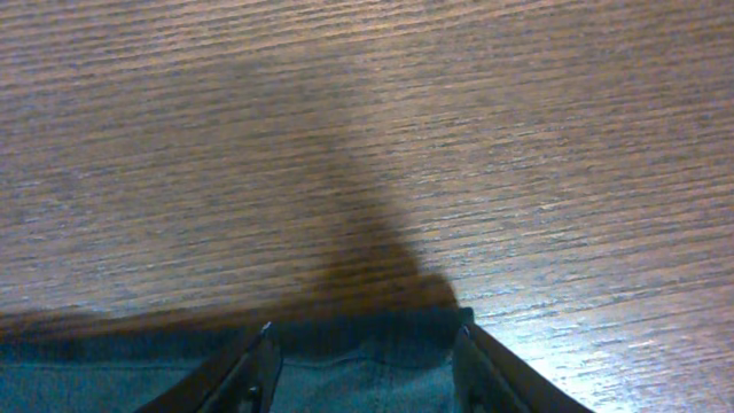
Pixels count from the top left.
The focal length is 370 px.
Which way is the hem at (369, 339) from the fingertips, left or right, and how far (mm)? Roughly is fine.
right by 2
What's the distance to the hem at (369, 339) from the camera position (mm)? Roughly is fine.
111
